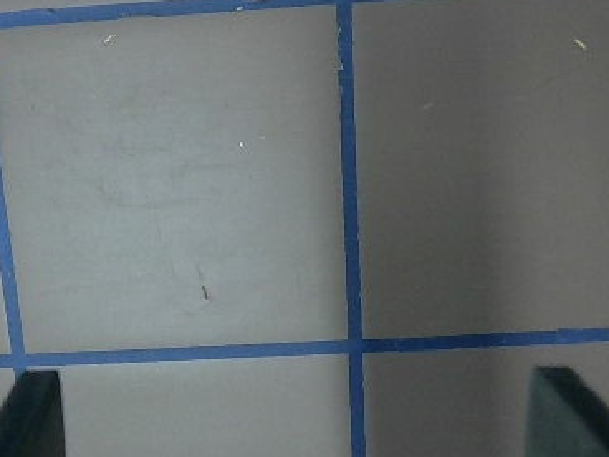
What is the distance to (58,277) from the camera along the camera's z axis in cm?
53.1

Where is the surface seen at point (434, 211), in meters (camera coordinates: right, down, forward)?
(0.086, -0.012, 0.527)

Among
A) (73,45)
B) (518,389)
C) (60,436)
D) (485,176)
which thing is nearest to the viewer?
(60,436)

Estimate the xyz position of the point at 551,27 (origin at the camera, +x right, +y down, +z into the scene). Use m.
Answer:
(0.155, -0.127, 0.497)

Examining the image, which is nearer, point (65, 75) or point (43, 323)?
point (65, 75)

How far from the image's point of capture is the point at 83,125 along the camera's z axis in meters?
0.504

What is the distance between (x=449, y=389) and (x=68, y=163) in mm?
308

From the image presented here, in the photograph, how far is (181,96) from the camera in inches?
19.73

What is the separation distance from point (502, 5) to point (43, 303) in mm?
366

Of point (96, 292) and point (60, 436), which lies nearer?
point (60, 436)

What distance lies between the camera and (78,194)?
1.694 ft

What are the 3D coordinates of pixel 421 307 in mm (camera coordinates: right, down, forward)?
(79, 54, 544)

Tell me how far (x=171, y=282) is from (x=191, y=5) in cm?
18.8

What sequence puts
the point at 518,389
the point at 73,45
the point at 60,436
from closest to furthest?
1. the point at 60,436
2. the point at 73,45
3. the point at 518,389

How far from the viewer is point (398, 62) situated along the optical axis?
0.500m

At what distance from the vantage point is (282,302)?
1.774 feet

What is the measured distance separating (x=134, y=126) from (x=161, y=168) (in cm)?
3.3

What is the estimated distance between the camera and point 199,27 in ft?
1.607

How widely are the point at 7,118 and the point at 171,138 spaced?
0.364 ft

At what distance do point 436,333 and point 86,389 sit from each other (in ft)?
0.824

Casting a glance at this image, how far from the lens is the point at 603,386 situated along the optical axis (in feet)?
1.848

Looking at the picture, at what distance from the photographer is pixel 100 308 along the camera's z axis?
1.766ft

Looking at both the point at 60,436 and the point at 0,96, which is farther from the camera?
the point at 0,96
